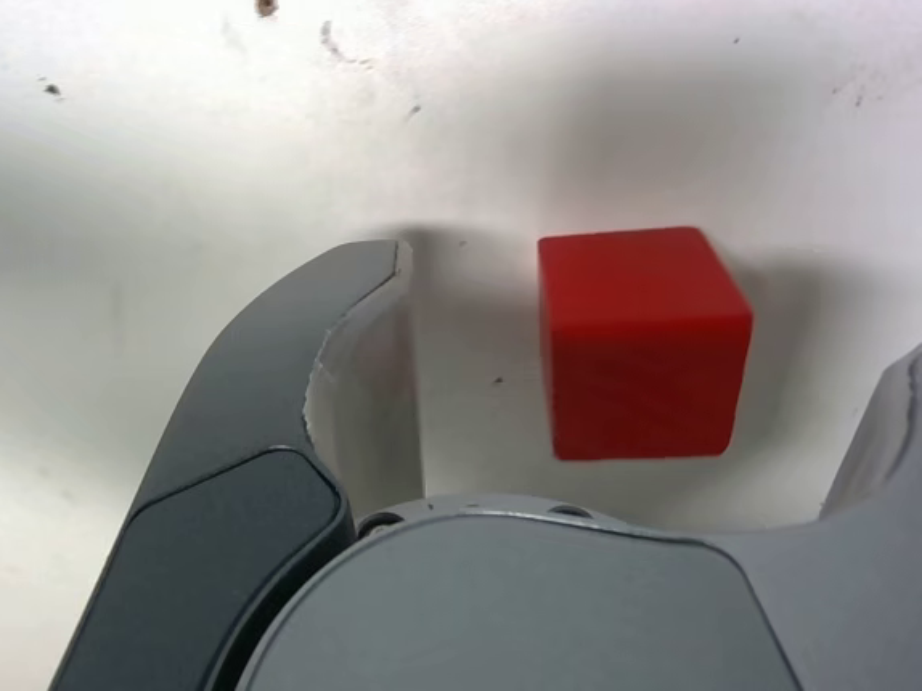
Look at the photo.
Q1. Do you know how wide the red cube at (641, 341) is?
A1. 4 centimeters.

